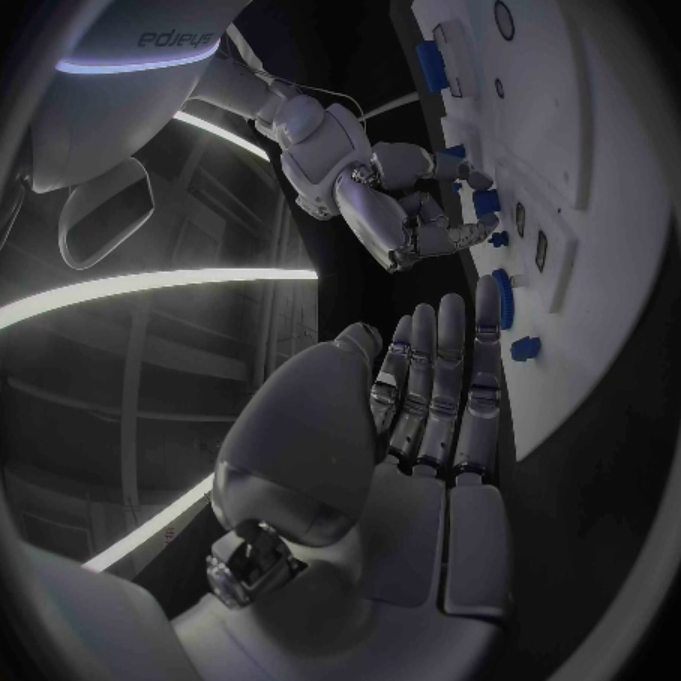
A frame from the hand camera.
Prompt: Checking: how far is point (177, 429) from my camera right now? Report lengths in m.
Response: about 1.55 metres

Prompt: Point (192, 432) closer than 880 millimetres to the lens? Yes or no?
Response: no

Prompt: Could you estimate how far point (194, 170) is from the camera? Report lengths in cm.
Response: about 178 centimetres

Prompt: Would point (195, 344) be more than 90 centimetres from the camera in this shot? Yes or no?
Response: yes

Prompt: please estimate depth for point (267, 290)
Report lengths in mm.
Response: about 2082 millimetres

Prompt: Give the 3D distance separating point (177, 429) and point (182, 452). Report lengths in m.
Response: about 0.19 metres

